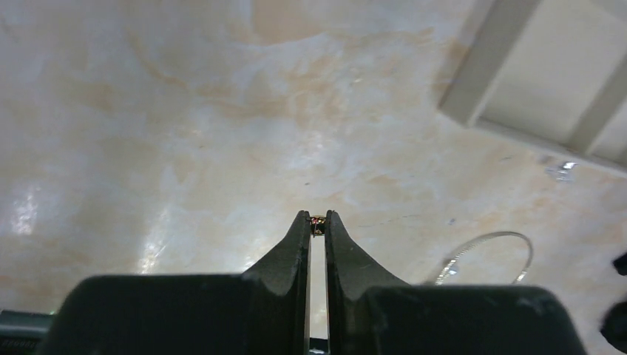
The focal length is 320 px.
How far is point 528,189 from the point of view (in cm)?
26.0

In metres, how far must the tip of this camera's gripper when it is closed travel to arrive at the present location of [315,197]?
0.07

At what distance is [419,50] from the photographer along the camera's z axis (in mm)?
177

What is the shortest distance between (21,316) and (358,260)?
0.26m

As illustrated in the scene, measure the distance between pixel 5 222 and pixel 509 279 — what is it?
1.344ft

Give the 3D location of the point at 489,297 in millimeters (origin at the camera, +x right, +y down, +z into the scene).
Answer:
(17, 12, 32)

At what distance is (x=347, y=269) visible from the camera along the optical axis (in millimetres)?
81

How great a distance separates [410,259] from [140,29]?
249mm

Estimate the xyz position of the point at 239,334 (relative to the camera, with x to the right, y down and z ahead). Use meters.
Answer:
(-0.007, 0.015, 0.030)

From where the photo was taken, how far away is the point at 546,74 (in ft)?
0.66

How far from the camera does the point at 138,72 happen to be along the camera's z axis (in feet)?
0.50

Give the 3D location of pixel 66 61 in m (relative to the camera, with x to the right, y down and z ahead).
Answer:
(-0.115, -0.053, 0.144)

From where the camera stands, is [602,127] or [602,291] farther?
[602,291]

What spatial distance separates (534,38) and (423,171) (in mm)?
103

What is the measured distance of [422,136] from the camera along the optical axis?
20.9 cm

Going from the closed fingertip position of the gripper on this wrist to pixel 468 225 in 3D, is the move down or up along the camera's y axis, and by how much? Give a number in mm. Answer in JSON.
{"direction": "down", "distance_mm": 21}

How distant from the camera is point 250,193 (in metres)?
0.20

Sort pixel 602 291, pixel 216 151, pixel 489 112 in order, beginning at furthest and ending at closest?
1. pixel 602 291
2. pixel 489 112
3. pixel 216 151

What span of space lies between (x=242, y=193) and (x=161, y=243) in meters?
0.07

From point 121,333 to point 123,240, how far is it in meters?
0.20

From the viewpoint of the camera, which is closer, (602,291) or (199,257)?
(199,257)

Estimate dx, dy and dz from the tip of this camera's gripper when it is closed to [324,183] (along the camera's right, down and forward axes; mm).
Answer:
(4, -15, 62)

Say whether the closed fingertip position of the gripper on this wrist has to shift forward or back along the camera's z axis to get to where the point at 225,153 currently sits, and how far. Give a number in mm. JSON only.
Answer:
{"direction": "forward", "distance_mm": 36}

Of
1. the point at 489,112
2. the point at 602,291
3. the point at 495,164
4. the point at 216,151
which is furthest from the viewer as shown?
the point at 602,291

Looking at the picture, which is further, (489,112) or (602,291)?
(602,291)

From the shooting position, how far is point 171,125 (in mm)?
169

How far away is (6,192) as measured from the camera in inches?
6.67
